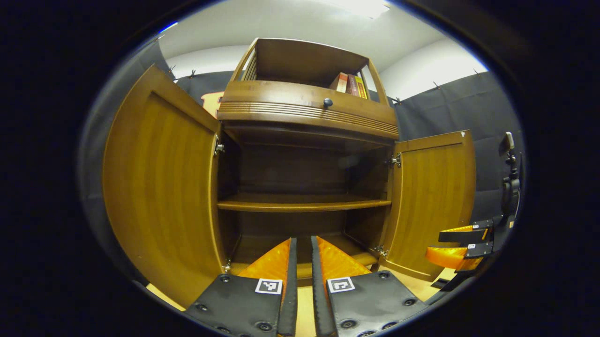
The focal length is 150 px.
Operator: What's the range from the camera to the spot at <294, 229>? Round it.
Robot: 73 centimeters
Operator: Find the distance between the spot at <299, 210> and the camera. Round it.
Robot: 37 centimeters
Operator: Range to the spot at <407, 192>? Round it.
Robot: 37 centimeters
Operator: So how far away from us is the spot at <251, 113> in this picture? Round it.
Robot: 34 centimeters
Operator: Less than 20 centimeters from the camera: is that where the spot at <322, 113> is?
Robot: No
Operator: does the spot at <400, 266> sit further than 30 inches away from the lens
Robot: No
